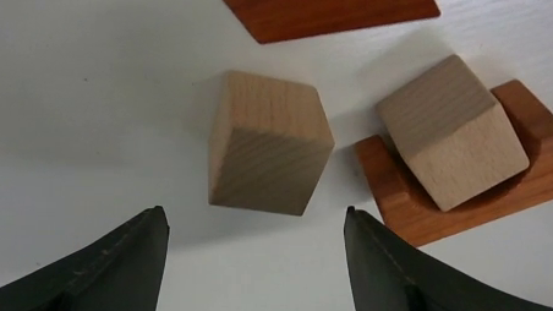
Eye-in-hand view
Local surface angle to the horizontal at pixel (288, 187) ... 2 deg
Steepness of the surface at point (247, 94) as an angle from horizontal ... 86 deg
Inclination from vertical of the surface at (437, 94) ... 2 deg
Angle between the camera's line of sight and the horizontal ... 51 deg
